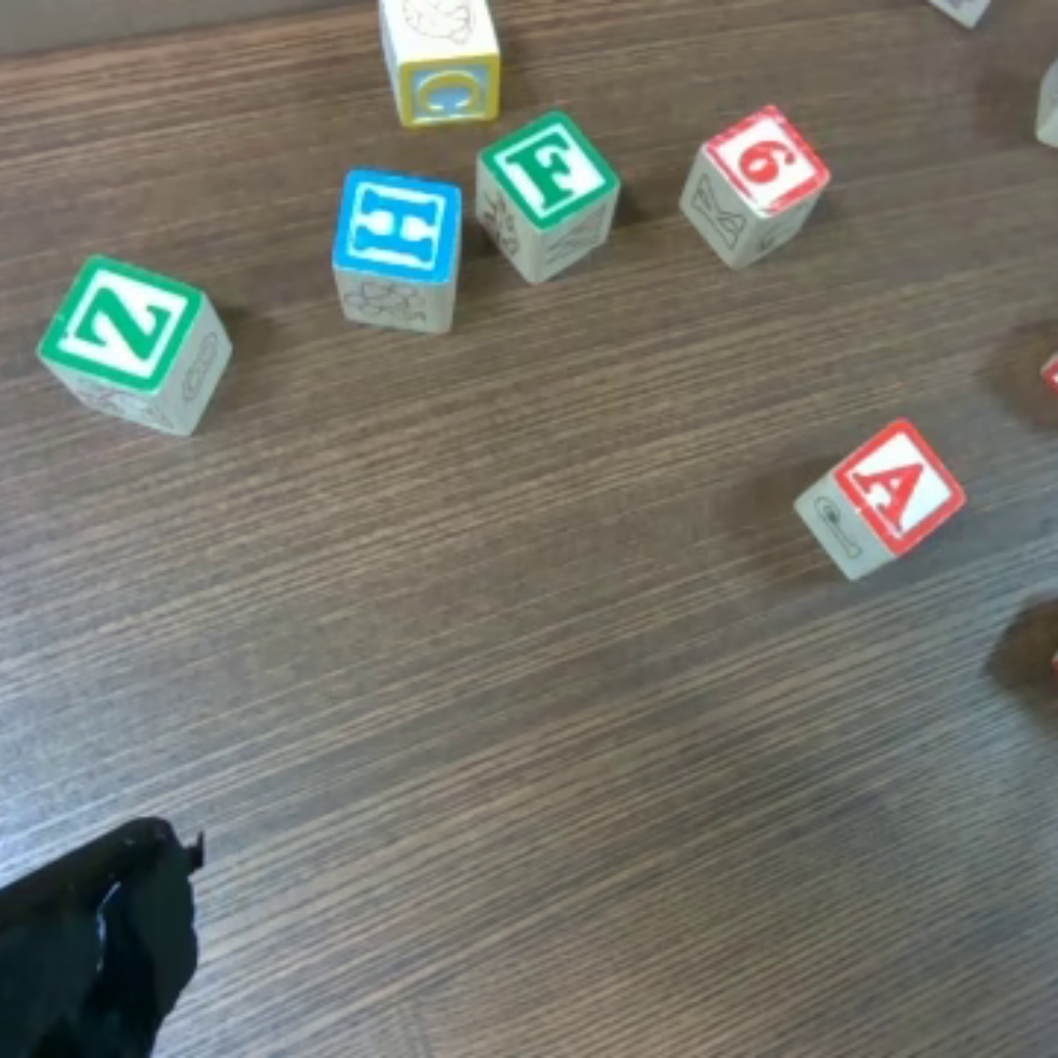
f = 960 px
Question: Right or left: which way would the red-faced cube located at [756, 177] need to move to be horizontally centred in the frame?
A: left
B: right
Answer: A: left

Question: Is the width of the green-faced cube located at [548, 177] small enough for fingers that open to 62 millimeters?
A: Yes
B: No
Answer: A: Yes

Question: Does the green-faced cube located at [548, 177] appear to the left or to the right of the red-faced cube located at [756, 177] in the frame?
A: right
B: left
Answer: B: left

